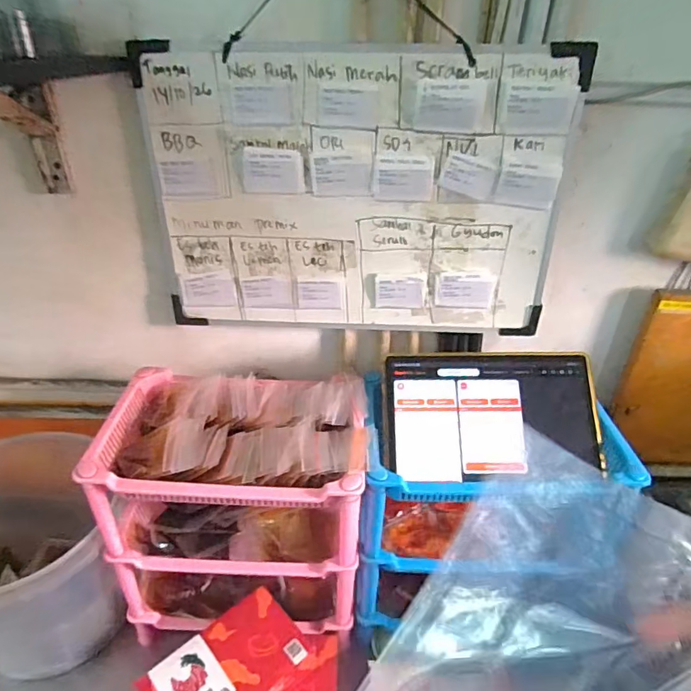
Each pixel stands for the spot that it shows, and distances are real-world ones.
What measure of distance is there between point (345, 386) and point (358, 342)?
122mm

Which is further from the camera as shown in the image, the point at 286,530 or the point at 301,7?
the point at 286,530

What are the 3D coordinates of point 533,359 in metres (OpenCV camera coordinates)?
(0.237, 0.018, 0.625)

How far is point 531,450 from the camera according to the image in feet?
1.929

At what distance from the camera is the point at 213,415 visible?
1.987 ft

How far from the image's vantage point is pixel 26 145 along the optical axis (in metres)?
0.570

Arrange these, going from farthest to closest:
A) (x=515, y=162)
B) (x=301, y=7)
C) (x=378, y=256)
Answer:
(x=378, y=256) → (x=515, y=162) → (x=301, y=7)

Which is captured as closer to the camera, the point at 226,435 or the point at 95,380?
the point at 226,435

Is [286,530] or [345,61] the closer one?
[345,61]

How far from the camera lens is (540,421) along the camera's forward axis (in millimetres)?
597

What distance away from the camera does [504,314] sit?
0.656 metres

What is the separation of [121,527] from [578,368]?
61.1 cm

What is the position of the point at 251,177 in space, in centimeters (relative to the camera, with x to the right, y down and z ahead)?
(-11.1, -19.9, 58.6)

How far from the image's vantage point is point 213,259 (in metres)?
0.641

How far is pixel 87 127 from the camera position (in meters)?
0.573

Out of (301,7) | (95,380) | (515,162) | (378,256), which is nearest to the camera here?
(301,7)

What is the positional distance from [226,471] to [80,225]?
37.1cm

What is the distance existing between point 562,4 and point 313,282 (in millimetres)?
408

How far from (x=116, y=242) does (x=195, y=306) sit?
0.130 m

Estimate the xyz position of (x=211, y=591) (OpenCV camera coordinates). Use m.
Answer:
(-0.192, 0.353, 0.711)

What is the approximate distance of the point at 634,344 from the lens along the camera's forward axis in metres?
0.719

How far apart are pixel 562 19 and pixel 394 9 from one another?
0.181 meters

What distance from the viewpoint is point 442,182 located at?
22.95 inches
